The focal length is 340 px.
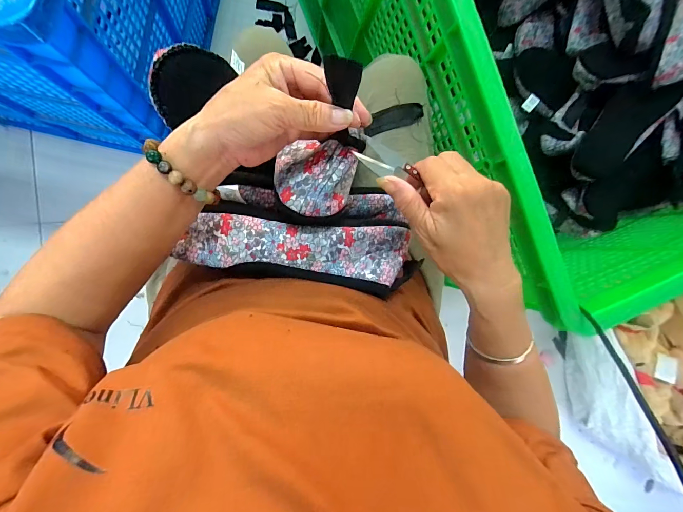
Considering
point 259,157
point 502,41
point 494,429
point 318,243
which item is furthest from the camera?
point 502,41

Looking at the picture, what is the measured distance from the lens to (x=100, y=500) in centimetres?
13.8

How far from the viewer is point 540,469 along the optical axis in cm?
21.6

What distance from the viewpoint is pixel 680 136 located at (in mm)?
628

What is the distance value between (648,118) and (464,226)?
596 millimetres

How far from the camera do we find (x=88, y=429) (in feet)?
0.51

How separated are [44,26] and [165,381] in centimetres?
36.9

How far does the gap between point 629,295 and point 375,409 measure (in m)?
0.36

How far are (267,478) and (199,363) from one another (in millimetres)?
69

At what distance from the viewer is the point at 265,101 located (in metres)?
0.23

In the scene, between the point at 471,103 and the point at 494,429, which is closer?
the point at 494,429

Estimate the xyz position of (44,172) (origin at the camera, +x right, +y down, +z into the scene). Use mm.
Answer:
(-713, -201, 781)

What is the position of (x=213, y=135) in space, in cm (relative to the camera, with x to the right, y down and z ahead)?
(-8.9, -8.4, 23.0)

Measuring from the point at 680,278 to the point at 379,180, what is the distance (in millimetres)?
386

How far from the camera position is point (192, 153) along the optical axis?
23.4cm

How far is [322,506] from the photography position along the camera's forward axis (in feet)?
0.52

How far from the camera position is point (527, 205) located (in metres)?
0.37

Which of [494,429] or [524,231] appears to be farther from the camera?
[524,231]

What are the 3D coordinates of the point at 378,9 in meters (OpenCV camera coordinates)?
(0.057, -0.383, 0.515)

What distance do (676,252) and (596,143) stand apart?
24.5 centimetres

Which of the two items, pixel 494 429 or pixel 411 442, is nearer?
pixel 411 442

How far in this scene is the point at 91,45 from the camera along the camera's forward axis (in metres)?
0.39

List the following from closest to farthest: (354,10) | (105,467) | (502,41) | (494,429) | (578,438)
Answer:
(105,467), (494,429), (354,10), (502,41), (578,438)
